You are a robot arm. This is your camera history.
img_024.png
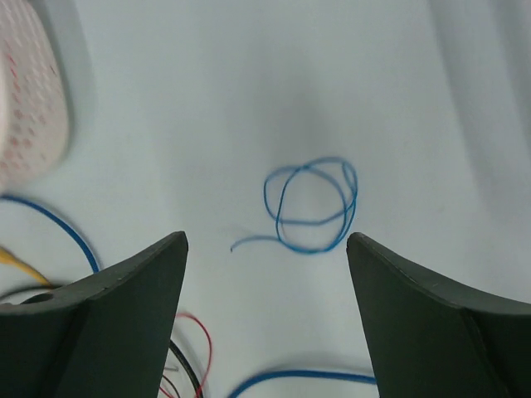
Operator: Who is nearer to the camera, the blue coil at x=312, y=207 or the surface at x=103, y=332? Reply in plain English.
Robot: The surface at x=103, y=332 is closer to the camera.
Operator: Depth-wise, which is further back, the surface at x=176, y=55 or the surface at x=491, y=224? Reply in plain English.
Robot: The surface at x=176, y=55 is farther.
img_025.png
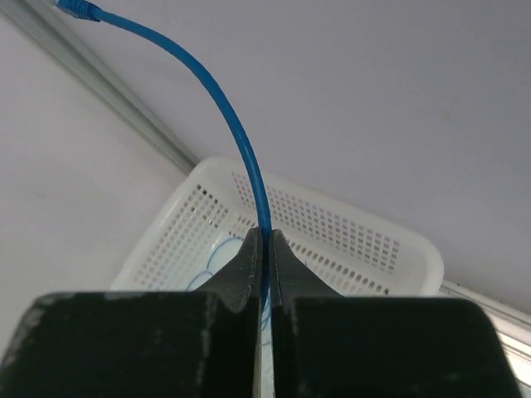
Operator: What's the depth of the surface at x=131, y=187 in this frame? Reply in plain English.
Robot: Depth: 49.5 cm.
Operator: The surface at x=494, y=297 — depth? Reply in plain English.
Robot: Estimated at 37.8 cm.
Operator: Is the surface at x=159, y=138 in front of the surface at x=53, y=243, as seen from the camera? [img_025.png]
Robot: Nope.
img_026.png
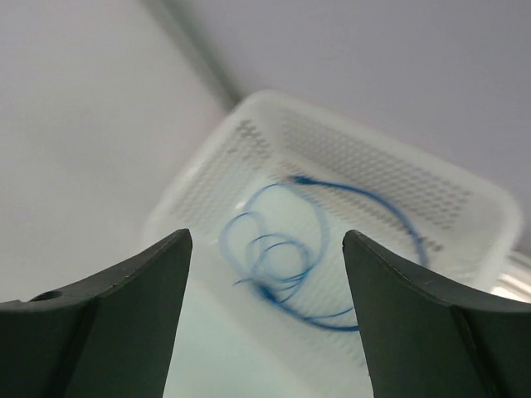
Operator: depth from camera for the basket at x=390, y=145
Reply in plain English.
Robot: Maybe 35.2 cm.
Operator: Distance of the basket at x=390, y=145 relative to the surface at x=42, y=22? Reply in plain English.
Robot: They're about 36.7 cm apart.
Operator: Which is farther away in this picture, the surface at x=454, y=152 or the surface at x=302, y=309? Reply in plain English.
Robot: I think the surface at x=302, y=309.
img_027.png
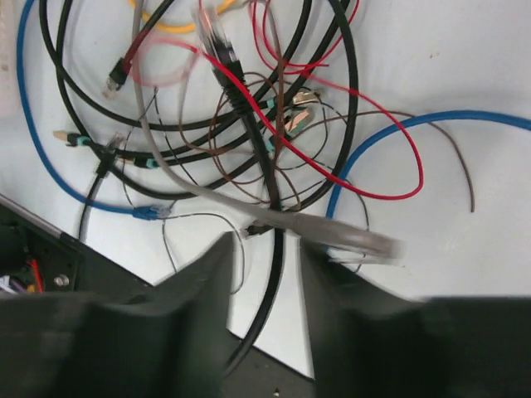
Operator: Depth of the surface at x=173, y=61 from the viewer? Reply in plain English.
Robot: Roughly 29.2 cm.
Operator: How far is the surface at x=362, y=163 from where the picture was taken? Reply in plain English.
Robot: 24.9 cm from the camera.
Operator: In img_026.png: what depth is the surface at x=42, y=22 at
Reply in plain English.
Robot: Its depth is about 30.6 cm.
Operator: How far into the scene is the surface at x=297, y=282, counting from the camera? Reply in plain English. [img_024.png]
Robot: 29.2 cm or so.
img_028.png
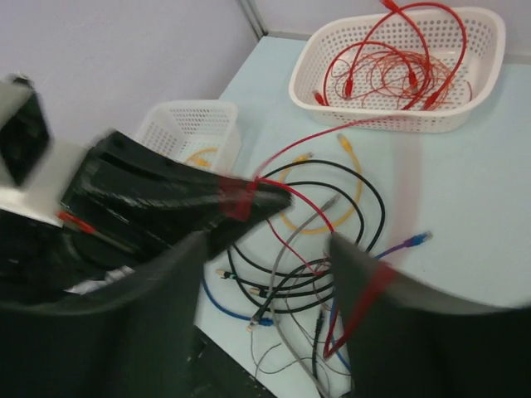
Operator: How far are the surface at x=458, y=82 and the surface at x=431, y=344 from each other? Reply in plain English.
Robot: About 68.2 cm apart.
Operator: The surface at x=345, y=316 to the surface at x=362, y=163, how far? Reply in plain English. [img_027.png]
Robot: Roughly 20.3 cm.
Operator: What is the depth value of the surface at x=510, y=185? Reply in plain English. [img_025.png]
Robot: I'd say 20.5 cm.
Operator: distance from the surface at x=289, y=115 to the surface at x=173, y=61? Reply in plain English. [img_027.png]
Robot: roughly 12.3 cm
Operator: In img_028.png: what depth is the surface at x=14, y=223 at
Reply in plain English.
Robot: I'd say 20.2 cm.
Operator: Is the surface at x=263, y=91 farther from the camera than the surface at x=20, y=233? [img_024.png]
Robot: Nope.
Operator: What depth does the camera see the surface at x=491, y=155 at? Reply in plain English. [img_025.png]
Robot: Estimated at 19.1 cm.
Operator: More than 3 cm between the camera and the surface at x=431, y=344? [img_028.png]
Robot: Yep.
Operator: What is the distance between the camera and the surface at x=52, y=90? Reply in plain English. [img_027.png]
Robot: 35.0 cm, roughly.
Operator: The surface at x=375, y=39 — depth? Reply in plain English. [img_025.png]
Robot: Approximately 16.0 cm.
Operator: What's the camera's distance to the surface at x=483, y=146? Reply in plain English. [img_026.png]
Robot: 27.7 cm, roughly.
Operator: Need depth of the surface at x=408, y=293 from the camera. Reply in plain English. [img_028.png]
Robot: Roughly 7.7 cm.
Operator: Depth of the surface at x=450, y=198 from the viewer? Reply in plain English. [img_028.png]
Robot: 52.3 cm.
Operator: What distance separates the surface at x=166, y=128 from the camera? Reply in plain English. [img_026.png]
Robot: About 46.8 cm from the camera.
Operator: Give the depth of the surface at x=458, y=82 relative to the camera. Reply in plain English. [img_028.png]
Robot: Maybe 59.9 cm.
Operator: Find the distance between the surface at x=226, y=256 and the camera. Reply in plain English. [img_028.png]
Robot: Roughly 64.5 cm from the viewpoint.
